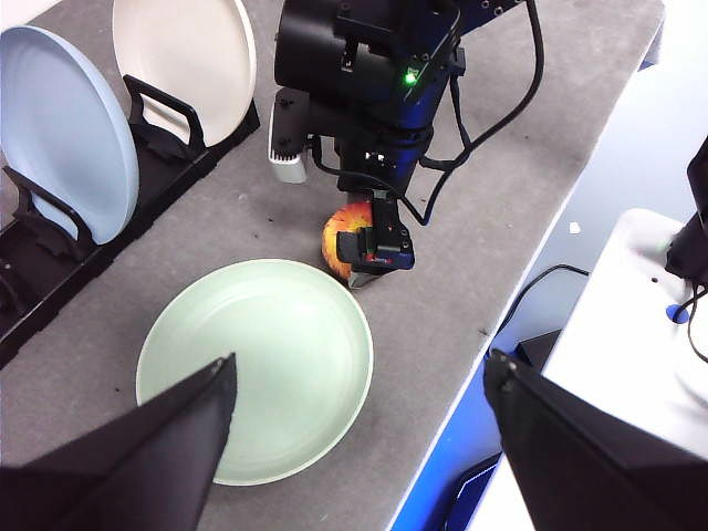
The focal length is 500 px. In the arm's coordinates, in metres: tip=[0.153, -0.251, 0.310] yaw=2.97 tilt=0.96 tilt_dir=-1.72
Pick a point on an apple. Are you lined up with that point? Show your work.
Apple: pixel (332, 243)
Spot straight below the gripper: (380, 528)
Gap right in the picture: about -0.036 m
Gap up in the picture: about 0.220 m
Picture right, in the arm's axes = (cos(yaw), sin(yaw)) = (cos(2.97), sin(2.97)) = (-0.985, 0.171)
Picture up, in the arm's axes = (-sin(yaw), cos(yaw)) = (-0.171, -0.985)
Move = gap right * picture right + gap up * picture up = -0.036 * (-0.985, 0.171) + 0.220 * (-0.171, -0.985) = (-0.002, -0.223) m
Goal = tip + move = (0.153, -0.251) + (-0.002, -0.223) = (0.151, -0.474) m
Length of the move = sqrt((-0.002)^2 + (-0.223)^2) = 0.223 m
Lined up (within 0.02 m)? 0.223 >= 0.02, so no
